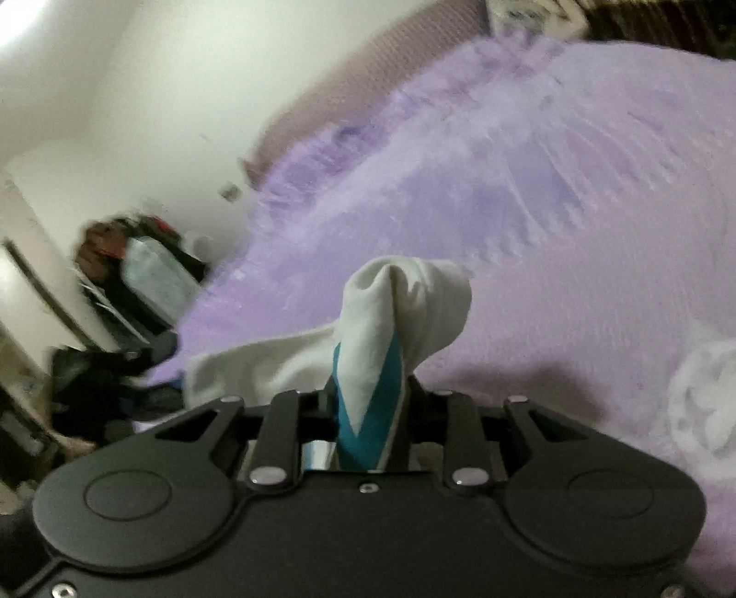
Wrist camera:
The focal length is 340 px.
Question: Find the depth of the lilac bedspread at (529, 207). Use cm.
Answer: 27.4 cm.

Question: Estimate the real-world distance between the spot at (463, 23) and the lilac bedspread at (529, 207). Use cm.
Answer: 166.0 cm.

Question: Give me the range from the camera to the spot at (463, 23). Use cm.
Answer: 123.5 cm.

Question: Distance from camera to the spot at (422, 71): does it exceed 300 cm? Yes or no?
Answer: No.

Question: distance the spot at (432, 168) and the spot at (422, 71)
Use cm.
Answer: 101.0 cm.

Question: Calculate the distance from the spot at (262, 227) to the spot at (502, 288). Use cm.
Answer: 149.6 cm.

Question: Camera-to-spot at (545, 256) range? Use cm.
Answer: 22.1 cm.

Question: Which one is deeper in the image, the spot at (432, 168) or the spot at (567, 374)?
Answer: The spot at (432, 168).

